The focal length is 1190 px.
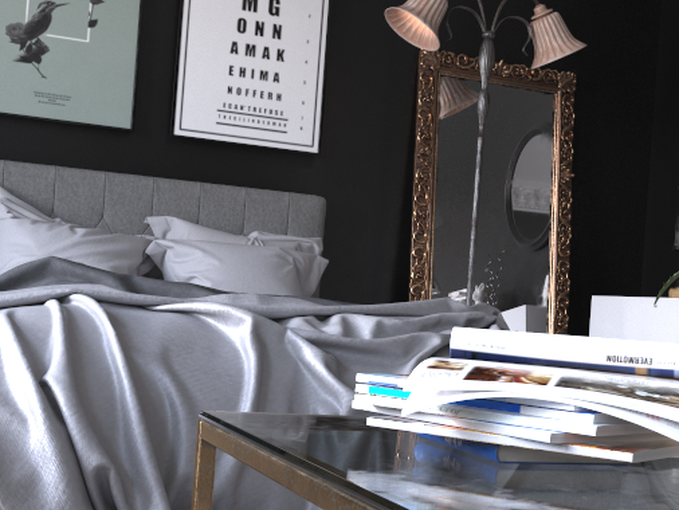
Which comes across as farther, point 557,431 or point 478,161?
point 478,161

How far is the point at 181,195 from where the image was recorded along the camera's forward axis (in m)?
6.07

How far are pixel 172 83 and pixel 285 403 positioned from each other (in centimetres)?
310

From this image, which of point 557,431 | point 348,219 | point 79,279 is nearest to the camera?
point 557,431

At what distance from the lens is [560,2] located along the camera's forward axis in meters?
6.95

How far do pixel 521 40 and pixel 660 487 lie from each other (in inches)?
235

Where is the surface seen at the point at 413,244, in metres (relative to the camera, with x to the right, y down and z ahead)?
(0.41, -0.05, 6.50)

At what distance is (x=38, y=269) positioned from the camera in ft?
13.2

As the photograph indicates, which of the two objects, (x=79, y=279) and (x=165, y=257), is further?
(x=165, y=257)

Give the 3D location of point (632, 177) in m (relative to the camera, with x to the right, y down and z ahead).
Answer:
(1.77, -0.47, 7.09)

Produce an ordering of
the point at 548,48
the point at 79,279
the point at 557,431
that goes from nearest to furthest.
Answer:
the point at 557,431, the point at 79,279, the point at 548,48

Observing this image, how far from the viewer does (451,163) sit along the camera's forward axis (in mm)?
6627

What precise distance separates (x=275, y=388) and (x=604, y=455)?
2.43m

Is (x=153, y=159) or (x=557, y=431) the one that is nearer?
(x=557, y=431)

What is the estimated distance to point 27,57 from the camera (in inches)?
235

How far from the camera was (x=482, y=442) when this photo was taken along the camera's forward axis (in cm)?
127

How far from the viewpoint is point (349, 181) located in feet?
21.4

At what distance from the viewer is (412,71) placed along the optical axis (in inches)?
262

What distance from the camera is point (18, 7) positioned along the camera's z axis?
5.96 meters

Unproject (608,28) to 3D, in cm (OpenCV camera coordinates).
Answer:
(161, -135, 705)

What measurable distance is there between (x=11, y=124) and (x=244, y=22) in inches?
50.0

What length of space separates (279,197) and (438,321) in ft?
8.06

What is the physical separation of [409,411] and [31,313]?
99.6 inches
